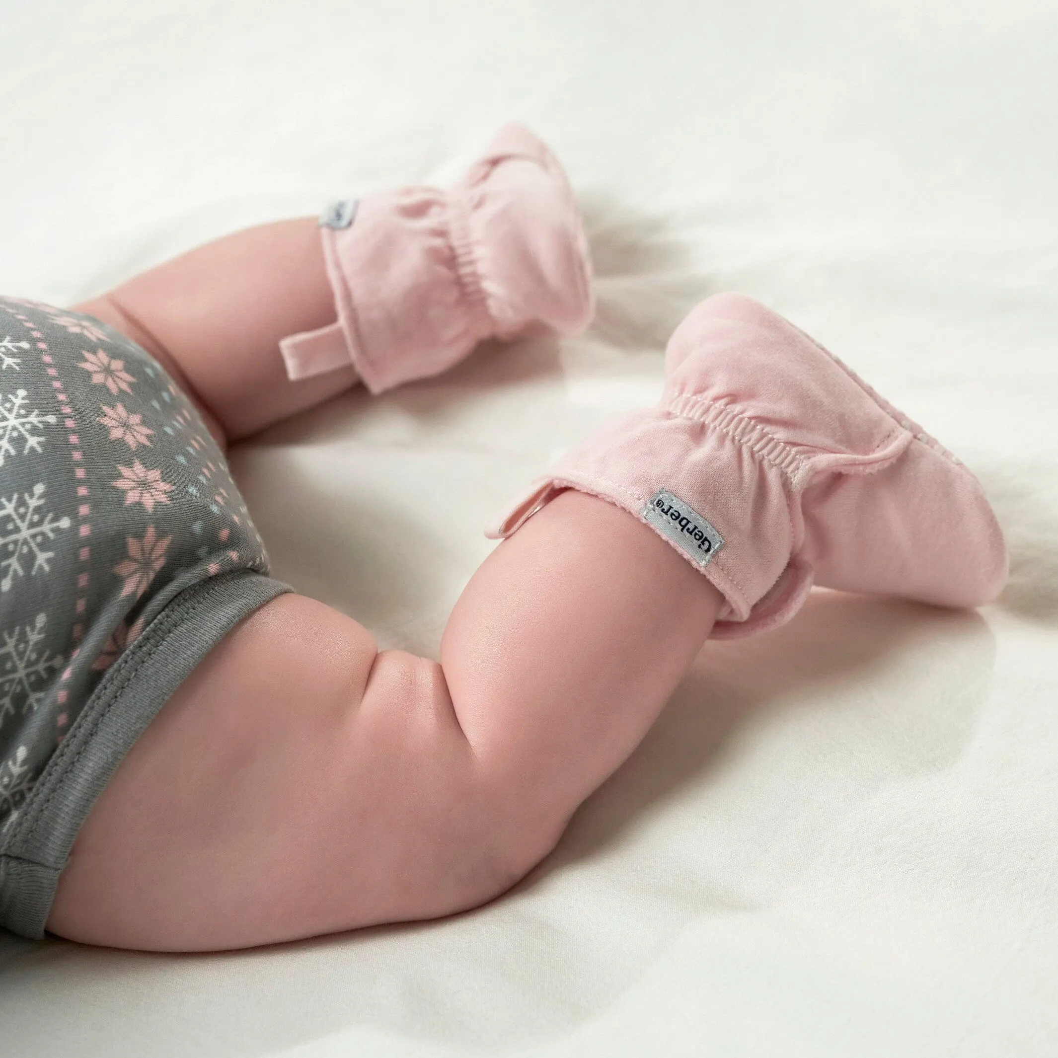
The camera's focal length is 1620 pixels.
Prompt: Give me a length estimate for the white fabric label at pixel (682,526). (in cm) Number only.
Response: 2

